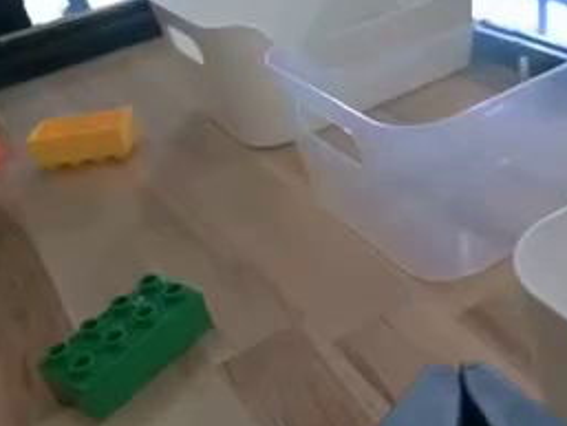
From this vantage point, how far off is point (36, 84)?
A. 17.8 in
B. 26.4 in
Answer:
B
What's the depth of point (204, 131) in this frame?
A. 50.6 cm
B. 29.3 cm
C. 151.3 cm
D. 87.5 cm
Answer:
A
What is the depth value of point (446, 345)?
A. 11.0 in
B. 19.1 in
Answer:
A
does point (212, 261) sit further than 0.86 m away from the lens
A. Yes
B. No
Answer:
B
